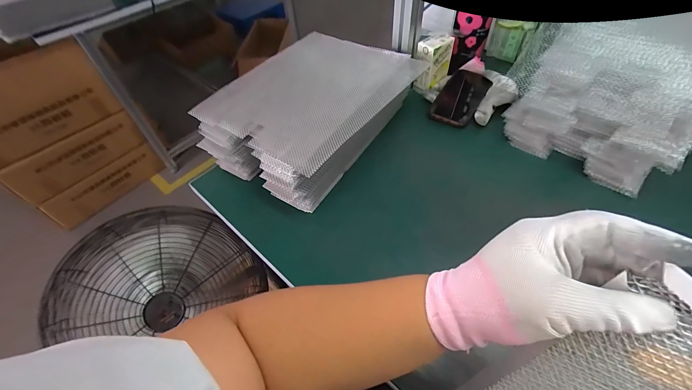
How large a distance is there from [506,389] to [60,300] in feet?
2.82

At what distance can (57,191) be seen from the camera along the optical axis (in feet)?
4.10

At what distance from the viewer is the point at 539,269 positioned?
7.68 inches

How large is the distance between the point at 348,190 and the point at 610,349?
385 mm

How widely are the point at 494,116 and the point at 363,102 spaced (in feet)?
0.92

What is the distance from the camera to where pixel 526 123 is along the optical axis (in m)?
0.54

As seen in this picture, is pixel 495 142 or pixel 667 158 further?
pixel 495 142

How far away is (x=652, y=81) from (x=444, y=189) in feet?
0.98

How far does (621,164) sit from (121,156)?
1764mm

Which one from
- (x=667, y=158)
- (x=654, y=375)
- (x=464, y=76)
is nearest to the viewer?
(x=654, y=375)

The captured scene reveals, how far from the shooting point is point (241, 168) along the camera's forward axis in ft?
1.82

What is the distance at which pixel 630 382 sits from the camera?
194mm

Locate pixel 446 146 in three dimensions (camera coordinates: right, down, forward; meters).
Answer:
(0.188, -0.090, 0.591)

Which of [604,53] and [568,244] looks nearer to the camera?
[568,244]

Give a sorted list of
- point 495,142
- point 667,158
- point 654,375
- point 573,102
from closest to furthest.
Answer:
point 654,375 → point 667,158 → point 573,102 → point 495,142

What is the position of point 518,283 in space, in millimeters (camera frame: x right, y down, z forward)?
(107, 54, 196)

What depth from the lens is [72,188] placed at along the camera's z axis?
1305mm

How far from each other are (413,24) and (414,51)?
0.05 m

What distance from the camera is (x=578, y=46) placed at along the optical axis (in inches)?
17.83

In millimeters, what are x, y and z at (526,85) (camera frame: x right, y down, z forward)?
(303, -184, 532)

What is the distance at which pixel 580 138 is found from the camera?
21.11 inches

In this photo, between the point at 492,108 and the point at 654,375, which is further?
the point at 492,108

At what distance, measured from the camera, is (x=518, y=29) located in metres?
0.63
